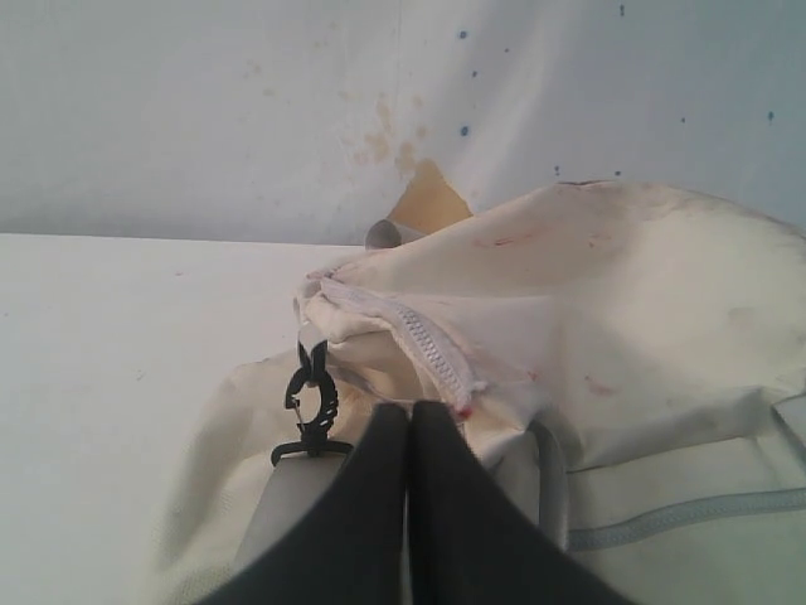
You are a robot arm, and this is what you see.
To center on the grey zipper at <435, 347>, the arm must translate right.
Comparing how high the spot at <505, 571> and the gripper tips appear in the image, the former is lower.
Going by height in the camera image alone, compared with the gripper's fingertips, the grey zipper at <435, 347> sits higher.
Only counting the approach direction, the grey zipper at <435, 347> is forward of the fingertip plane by 15.0 centimeters.
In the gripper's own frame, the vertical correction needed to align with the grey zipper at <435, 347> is 5.7 centimeters down.
